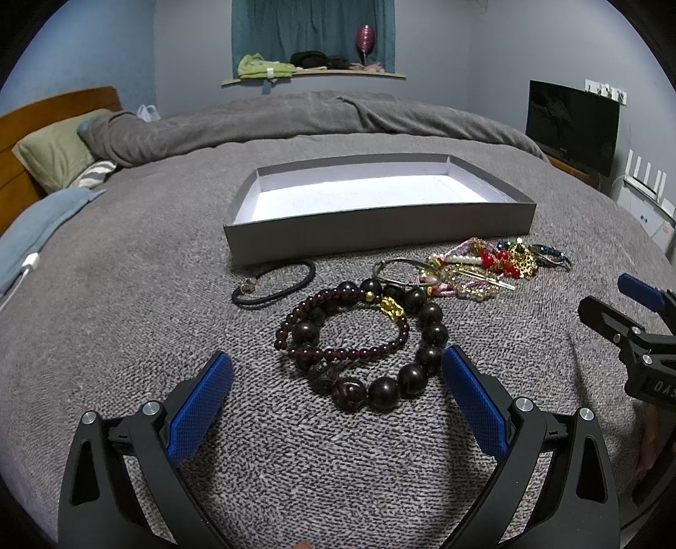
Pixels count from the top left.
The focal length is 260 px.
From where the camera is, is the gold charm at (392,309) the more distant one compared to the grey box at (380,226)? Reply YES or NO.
NO.
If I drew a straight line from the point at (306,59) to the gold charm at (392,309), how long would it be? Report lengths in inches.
Roughly 96.9 inches in a straight line.
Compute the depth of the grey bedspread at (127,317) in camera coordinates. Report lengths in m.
Close to 0.142 meters.
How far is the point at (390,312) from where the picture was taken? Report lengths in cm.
Approximately 14.9 centimeters.
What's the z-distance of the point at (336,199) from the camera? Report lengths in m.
0.293 meters.
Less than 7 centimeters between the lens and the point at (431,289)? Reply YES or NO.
NO.
